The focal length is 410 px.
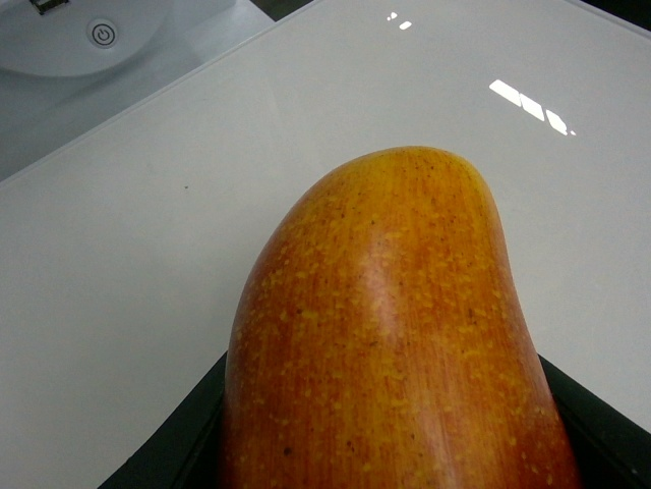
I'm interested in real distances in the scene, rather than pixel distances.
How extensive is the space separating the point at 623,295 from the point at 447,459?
5.02 inches

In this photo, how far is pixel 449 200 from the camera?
2.90 inches

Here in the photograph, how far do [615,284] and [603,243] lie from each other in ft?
0.056

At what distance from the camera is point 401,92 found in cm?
19.1

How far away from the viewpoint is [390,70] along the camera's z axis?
197 millimetres

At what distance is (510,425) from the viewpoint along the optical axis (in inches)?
2.36

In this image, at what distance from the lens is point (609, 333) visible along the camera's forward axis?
0.140 m

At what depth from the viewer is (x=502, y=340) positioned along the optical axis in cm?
6.6

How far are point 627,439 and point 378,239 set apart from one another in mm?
52

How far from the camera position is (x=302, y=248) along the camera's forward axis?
0.070 m

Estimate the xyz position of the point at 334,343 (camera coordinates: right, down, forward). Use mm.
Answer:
(0, 13, 60)

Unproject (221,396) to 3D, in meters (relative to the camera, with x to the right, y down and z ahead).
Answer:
(-0.021, 0.026, 0.075)

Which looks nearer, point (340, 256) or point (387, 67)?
point (340, 256)

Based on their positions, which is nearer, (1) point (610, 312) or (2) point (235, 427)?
(2) point (235, 427)

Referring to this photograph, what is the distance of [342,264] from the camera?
2.57 inches

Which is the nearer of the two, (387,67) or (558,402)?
(558,402)

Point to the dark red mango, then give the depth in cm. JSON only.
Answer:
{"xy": [397, 336], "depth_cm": 6.0}

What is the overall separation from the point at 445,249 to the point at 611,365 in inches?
4.23
